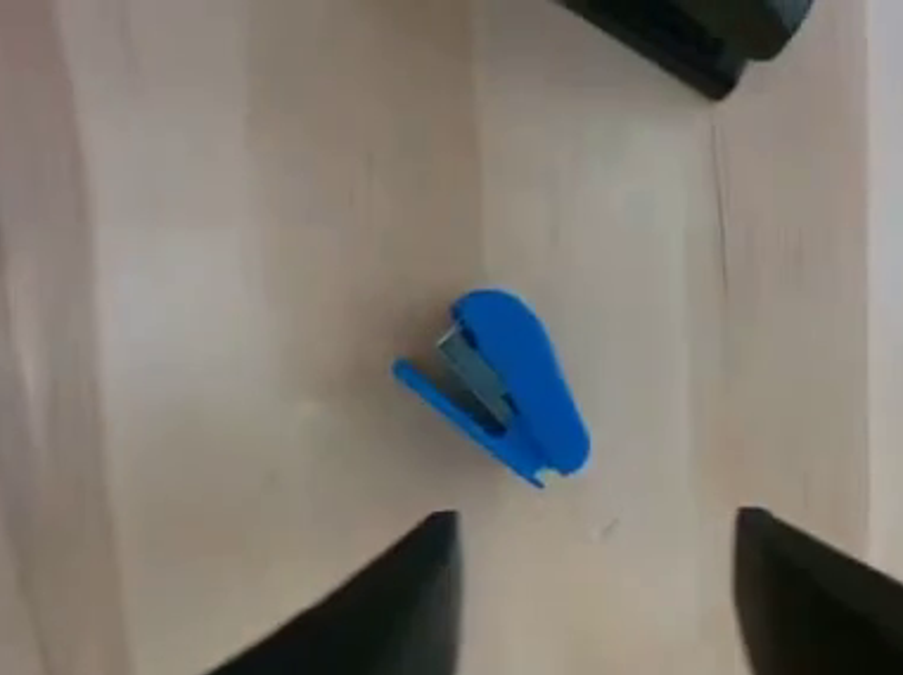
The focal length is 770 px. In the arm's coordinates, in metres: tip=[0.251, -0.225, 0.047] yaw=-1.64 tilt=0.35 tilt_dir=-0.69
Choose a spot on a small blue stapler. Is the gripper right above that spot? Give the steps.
Small blue stapler: at (501, 384)
Going straight down, the gripper lands at: (537, 494)
Gap right in the picture ≈ -0.011 m
Gap up in the picture ≈ 0.024 m
Picture right, in the arm's axes = (cos(yaw), sin(yaw)) = (cos(-1.64), sin(-1.64)) = (-0.069, -0.998)
Picture up, in the arm's axes = (-sin(yaw), cos(yaw)) = (0.998, -0.069)
Move = gap right × picture right + gap up × picture up = -0.011 × (-0.069, -0.998) + 0.024 × (0.998, -0.069) = (0.025, 0.009) m
Goal = tip + move = (0.251, -0.225) + (0.025, 0.009) = (0.276, -0.216) m
Distance to move = √(0.025² + 0.009²) = 0.027 m
Lined up (within 0.02 m)? 0.027 ≥ 0.02, so no
